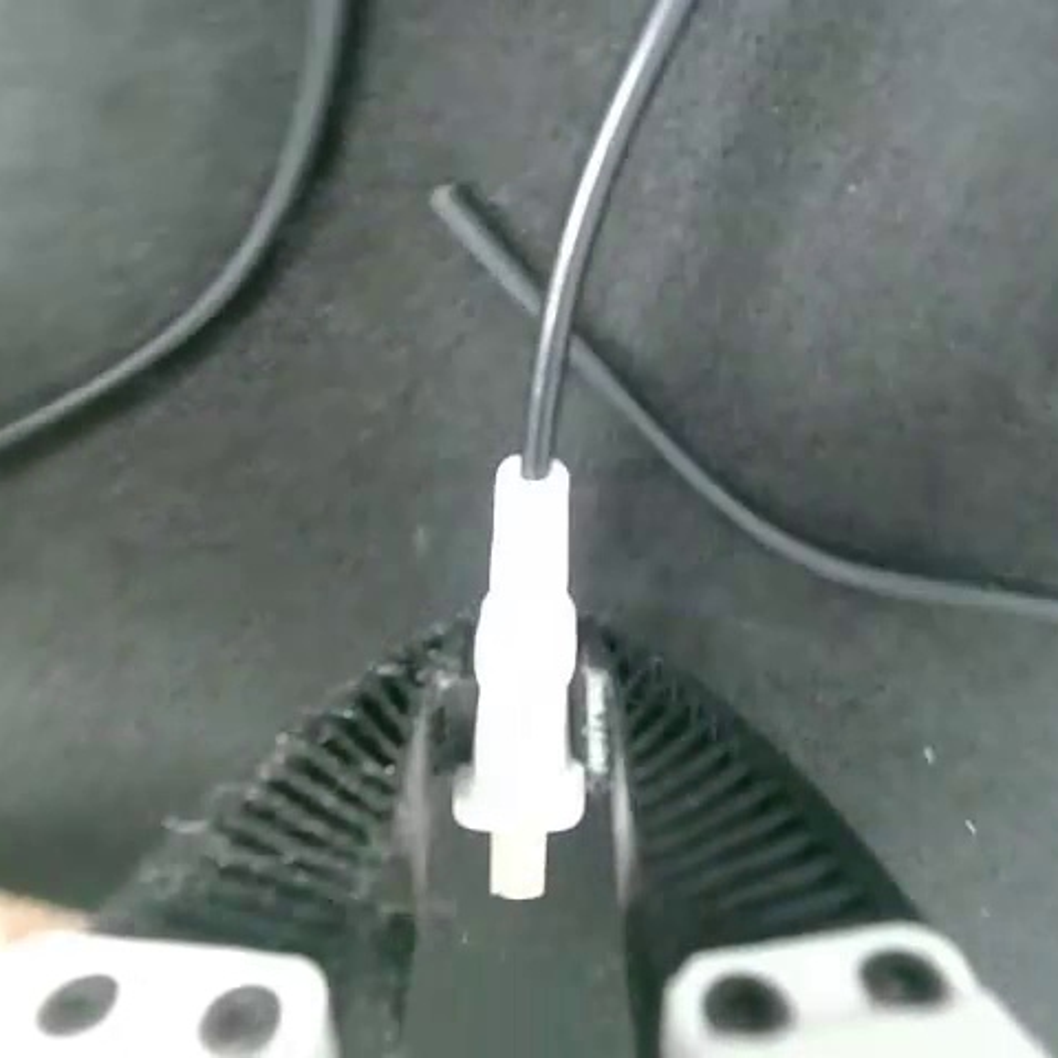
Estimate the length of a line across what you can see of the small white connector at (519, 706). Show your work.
Actual size ~ 5.5 cm
Endpoints: (519, 459), (519, 898)
Apparent size = 898 - 459 = 439 px
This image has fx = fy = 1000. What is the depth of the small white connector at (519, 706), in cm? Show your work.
Depth = focal length * actual size / apparent size = 1000 * 5.5 / 439 = 12.5 cm
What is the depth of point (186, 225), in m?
0.128
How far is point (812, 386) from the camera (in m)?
0.135
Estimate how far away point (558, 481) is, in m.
0.124
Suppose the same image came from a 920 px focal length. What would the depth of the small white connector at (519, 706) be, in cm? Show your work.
Depth = focal length * actual size / apparent size = 920 * 5.5 / 439 = 11.5 cm
